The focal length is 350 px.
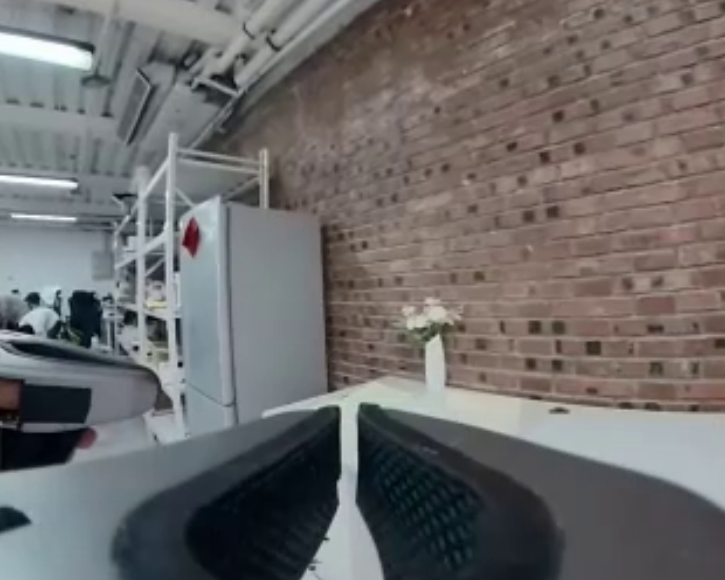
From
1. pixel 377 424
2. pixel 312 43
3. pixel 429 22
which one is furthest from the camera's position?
pixel 312 43

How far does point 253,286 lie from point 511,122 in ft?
3.79

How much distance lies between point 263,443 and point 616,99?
1.18 metres

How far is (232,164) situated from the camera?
6.459 feet

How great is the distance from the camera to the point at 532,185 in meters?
1.02

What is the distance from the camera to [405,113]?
4.406 feet

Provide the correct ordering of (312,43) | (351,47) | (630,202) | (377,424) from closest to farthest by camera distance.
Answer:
(377,424), (630,202), (351,47), (312,43)

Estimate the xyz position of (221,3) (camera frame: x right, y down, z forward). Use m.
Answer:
(-0.875, -1.734, 1.629)

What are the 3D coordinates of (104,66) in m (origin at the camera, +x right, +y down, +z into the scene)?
(-2.045, -1.684, 2.014)

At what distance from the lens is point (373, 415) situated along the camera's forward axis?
0.11 metres

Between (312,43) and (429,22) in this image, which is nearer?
(429,22)

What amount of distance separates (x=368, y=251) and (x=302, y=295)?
362 millimetres

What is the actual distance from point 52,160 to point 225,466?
5508mm

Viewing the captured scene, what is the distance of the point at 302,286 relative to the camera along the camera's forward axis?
160.5cm

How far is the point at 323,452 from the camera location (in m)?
0.10

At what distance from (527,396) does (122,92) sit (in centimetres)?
359.8

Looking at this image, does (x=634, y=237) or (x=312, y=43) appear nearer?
(x=634, y=237)

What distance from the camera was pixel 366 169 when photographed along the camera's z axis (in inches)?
60.32

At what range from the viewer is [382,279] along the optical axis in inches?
59.41

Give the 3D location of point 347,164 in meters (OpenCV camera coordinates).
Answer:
(-0.072, -0.601, 1.621)

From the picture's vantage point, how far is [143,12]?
140.4cm

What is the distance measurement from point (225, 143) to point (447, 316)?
96.92 inches
